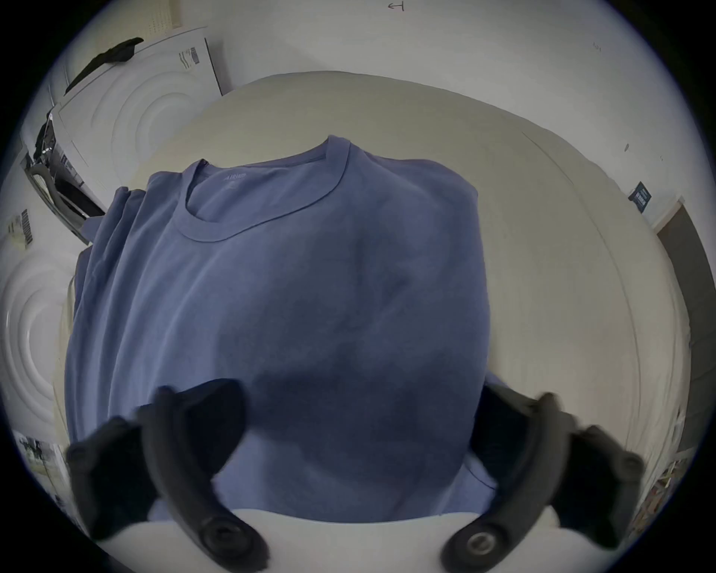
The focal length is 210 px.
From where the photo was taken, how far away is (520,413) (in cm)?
6.6

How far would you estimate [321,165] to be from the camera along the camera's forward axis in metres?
0.201

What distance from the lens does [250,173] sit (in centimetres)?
20.8

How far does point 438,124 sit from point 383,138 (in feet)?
0.395

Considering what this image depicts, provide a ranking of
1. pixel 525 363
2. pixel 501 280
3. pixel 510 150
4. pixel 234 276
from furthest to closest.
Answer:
pixel 510 150
pixel 234 276
pixel 501 280
pixel 525 363

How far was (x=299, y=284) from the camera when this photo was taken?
152 millimetres

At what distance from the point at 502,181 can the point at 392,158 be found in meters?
0.132

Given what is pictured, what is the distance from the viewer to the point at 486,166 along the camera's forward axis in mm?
199

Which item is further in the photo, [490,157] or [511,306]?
[490,157]

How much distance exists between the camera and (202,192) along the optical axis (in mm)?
206

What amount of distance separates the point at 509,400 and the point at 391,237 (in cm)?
14.0

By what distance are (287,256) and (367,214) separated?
0.076 metres

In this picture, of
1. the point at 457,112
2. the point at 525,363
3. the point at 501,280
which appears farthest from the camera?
the point at 457,112

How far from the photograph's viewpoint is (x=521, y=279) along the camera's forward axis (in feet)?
0.452

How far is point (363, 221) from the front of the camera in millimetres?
171

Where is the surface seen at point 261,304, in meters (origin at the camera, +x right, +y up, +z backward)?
(-0.074, -0.013, -0.150)

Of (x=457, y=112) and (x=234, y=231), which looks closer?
(x=234, y=231)

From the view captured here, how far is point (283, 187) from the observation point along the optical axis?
19.8 cm

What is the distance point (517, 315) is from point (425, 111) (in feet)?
1.157

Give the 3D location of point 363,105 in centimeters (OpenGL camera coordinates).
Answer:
(0.8, 30.6, -26.9)

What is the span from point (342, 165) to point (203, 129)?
0.365 metres

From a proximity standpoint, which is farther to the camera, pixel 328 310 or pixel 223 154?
pixel 223 154

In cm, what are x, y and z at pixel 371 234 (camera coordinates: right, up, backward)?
(1.1, 4.2, -16.5)
